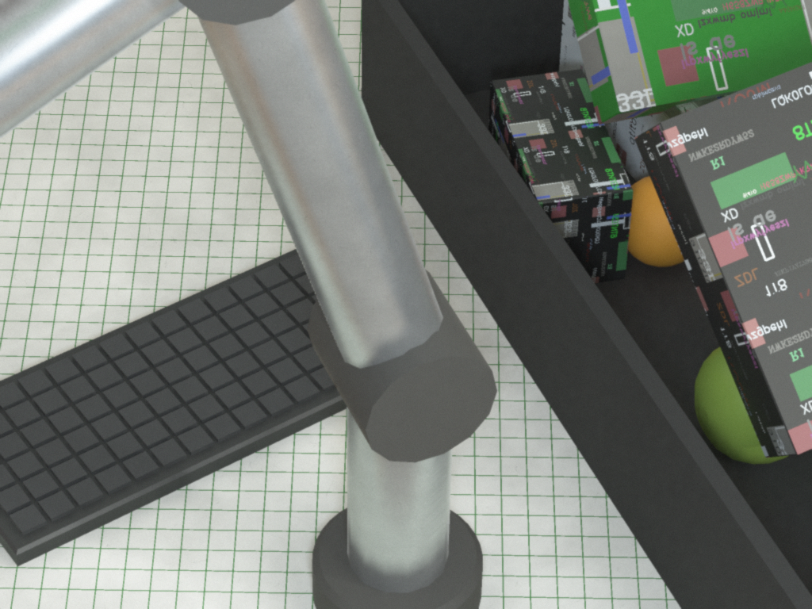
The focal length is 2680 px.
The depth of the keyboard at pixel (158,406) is 163cm.
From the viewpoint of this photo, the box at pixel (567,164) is 170cm away.
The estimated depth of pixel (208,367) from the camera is 166cm.
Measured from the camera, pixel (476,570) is 152cm away.
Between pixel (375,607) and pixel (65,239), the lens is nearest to pixel (375,607).
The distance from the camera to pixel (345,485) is 161cm.
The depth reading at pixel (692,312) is 172cm.
